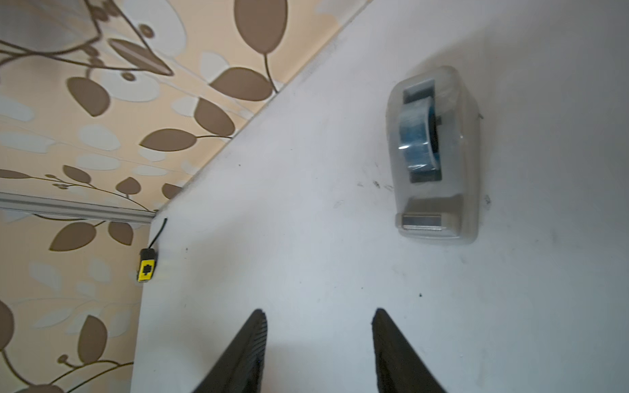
3D dist the point at (485,326) to the tape dispenser at (433,159): 11.3 centimeters
foreground pick, the tape dispenser at (433,159) vs the point at (270,307): The tape dispenser at (433,159)
the point at (108,92) vs the point at (577,322) farther: The point at (108,92)
estimated 3D distance, the point at (270,307) to the point at (108,92): 42.1 centimeters
the point at (149,192) range from camera: 67.0 centimeters
the point at (220,166) camera depth: 49.0 centimeters
